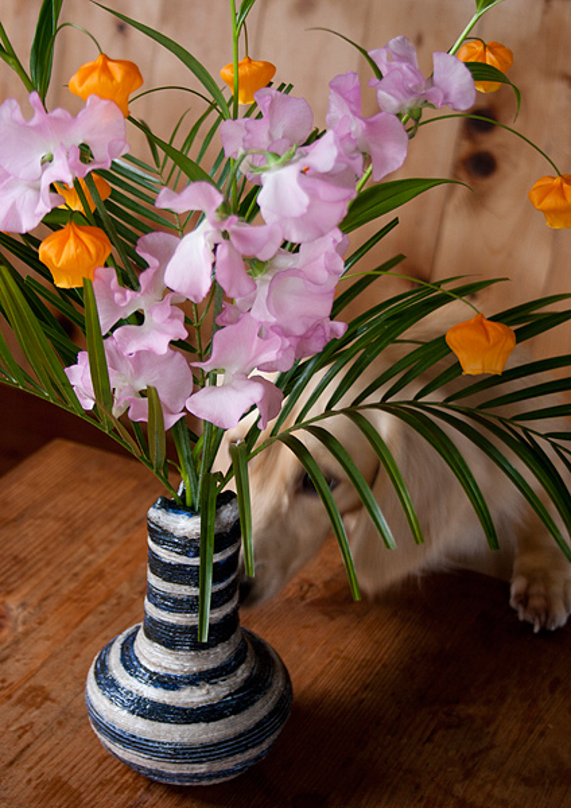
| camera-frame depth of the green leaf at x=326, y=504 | 84.5 cm |
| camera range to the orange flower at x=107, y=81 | 77.8 cm |
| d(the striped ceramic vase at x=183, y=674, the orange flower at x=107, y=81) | 40.2 cm |
